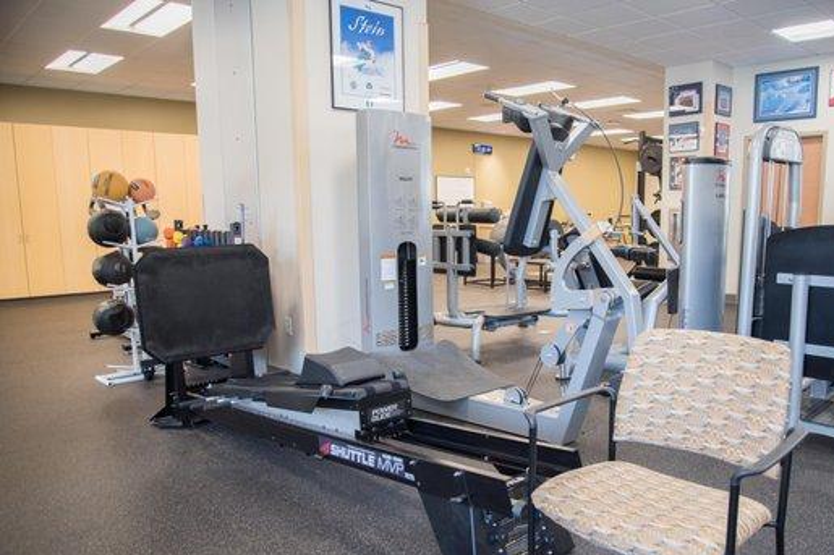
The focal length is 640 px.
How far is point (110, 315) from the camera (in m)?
4.812
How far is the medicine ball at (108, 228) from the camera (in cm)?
479.3
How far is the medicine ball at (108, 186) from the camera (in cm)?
515.2
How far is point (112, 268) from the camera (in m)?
4.828
